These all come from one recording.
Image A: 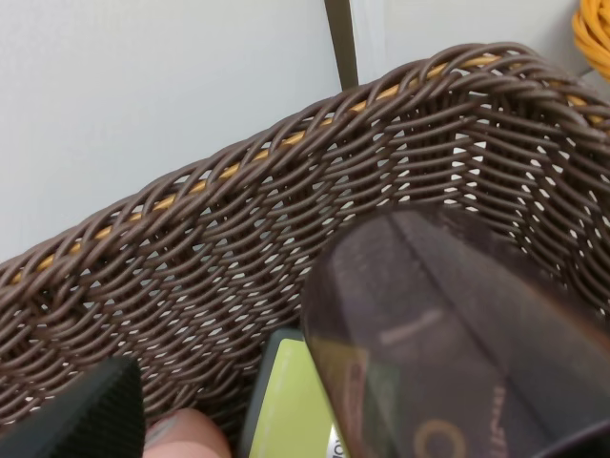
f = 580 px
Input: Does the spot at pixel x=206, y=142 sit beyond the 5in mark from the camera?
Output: yes
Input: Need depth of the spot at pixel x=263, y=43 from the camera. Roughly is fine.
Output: approx. 9in
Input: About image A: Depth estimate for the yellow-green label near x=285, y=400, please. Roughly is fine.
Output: approx. 8in
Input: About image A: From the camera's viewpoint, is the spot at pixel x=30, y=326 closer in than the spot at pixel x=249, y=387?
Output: yes
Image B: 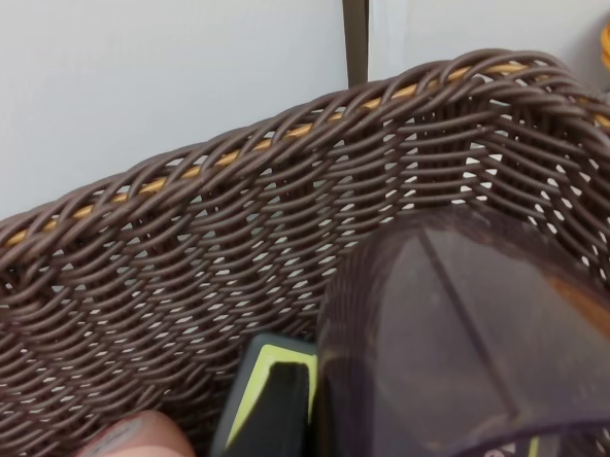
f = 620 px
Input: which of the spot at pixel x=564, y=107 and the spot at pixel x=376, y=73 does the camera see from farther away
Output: the spot at pixel x=376, y=73
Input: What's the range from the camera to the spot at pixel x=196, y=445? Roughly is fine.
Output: approx. 9in
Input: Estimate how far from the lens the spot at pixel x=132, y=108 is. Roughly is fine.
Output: approx. 9in
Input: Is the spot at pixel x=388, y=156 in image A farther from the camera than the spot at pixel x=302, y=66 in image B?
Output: no
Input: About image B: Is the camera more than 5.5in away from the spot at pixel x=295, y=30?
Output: yes
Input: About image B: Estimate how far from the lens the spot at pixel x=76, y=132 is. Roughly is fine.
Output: approx. 9in
